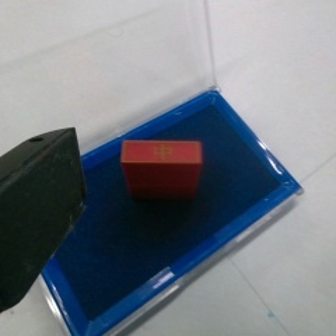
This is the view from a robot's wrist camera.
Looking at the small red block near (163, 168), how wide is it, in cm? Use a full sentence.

For the small red block near (163, 168), the width is 3.3 cm.

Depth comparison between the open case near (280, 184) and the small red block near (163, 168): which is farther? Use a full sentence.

In this photo, of the open case near (280, 184) and the small red block near (163, 168), the more distant one is the open case.

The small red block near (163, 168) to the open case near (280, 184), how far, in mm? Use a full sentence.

Taking depth into account, the small red block near (163, 168) and the open case near (280, 184) are 72 mm apart.

